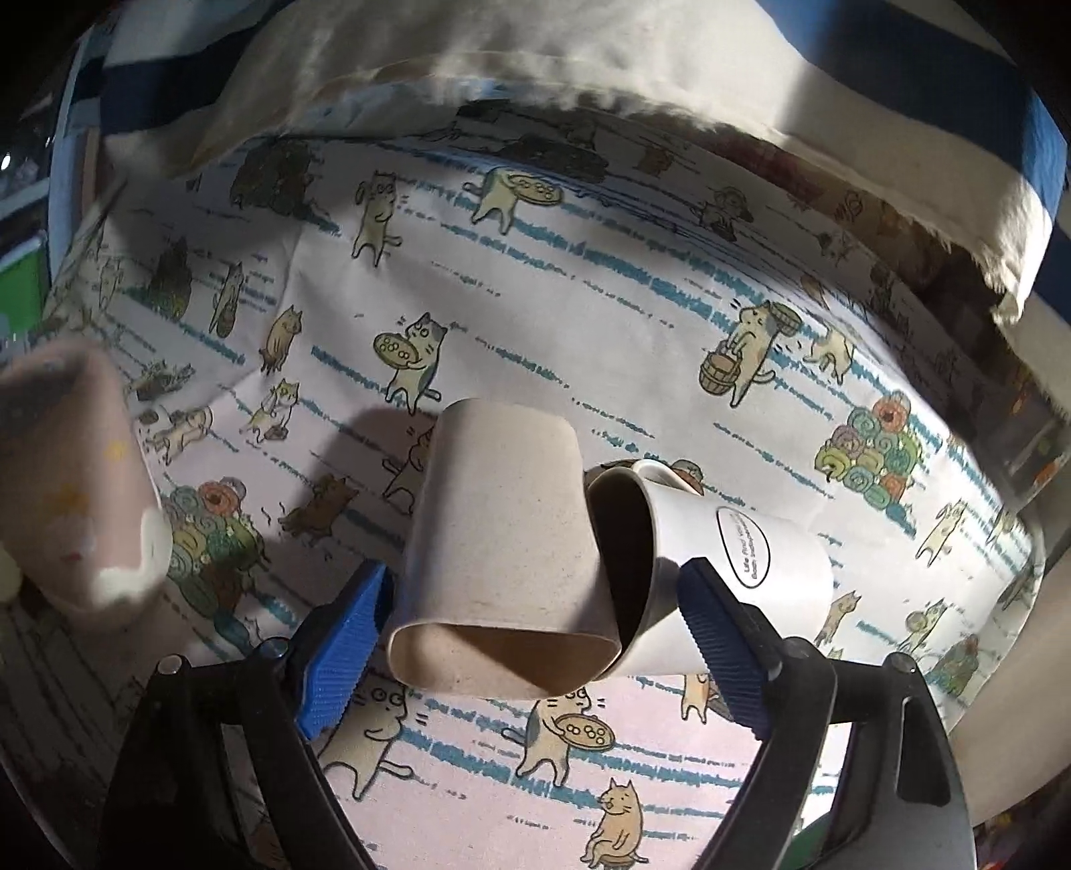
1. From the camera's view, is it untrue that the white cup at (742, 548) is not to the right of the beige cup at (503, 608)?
Yes.
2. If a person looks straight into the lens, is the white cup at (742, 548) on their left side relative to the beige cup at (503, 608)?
Yes.
